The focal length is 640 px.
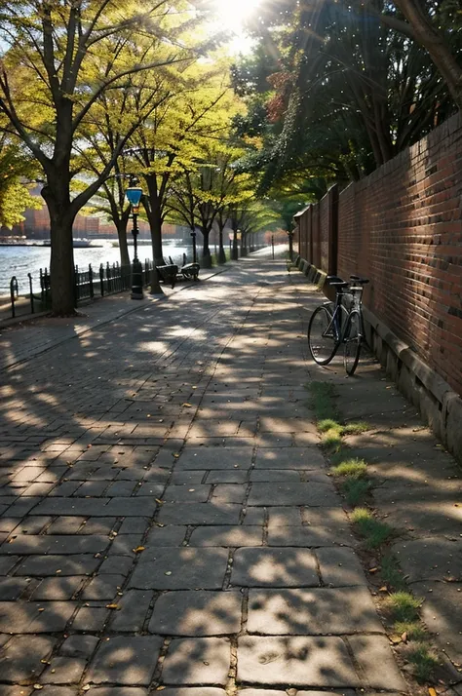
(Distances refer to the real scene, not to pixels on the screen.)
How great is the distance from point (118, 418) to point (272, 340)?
5557mm

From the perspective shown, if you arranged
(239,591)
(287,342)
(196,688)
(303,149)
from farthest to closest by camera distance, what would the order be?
(303,149), (287,342), (239,591), (196,688)

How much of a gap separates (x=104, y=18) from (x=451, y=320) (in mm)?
14493

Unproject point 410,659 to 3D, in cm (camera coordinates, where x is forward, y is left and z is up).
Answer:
(271, -76, -131)

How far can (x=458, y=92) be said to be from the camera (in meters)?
6.04

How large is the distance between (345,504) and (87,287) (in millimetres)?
17871

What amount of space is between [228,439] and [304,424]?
34.0 inches

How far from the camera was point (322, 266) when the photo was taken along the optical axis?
23812 mm

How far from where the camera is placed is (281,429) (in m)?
6.25

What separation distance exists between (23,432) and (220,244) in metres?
46.7

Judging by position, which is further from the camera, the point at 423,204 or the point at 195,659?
the point at 423,204

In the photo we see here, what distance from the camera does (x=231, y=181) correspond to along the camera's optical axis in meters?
42.6

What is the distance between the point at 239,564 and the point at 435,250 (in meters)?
3.63

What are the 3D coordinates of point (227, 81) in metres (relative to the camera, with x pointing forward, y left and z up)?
(25.08, 0.13, 10.39)

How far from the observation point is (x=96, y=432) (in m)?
6.25

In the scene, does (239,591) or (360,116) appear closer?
(239,591)

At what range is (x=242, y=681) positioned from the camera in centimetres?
259

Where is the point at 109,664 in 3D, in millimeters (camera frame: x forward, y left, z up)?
(2730, 515, -1343)

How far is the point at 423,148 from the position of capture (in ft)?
21.1

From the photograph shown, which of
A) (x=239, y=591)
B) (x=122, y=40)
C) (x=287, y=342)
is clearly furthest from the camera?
(x=122, y=40)

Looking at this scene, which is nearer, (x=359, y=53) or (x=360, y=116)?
(x=359, y=53)

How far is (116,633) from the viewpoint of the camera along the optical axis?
9.71ft

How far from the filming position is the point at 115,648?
2.84 meters
